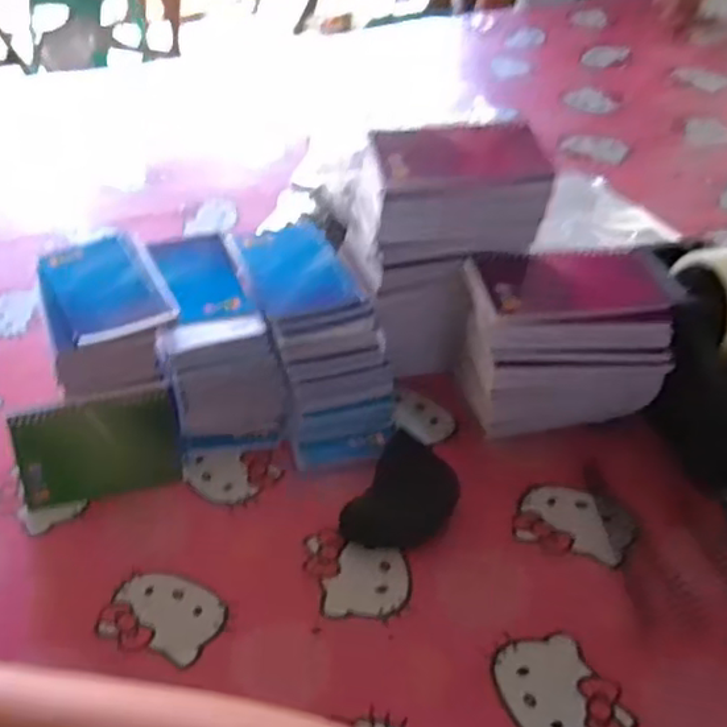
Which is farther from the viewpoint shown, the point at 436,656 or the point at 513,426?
the point at 513,426

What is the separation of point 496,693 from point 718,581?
0.609 ft

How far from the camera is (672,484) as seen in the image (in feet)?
2.087

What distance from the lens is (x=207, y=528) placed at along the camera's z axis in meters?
0.558

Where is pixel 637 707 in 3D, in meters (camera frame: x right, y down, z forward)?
(0.170, 0.221, 0.487)

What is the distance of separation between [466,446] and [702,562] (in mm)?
185

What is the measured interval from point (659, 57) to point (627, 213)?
46.9cm

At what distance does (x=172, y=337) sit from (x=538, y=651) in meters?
0.354

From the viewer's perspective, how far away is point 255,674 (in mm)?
468

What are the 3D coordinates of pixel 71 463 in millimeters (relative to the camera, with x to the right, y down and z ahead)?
(-233, 79, 557)

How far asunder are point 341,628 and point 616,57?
1.070 meters

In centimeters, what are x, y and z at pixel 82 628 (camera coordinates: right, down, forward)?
(-19.7, 18.7, 47.6)

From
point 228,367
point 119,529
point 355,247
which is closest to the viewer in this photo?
point 119,529

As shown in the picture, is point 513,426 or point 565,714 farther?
point 513,426

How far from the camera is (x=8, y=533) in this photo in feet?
1.729

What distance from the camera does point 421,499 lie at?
0.579 meters

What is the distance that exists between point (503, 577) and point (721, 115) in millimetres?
793

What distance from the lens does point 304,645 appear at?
490 millimetres

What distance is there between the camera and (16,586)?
1.623 feet

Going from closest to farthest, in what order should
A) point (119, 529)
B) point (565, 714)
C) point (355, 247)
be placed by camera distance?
point (565, 714) < point (119, 529) < point (355, 247)

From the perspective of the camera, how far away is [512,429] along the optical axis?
0.646 metres

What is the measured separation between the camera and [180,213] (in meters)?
0.900
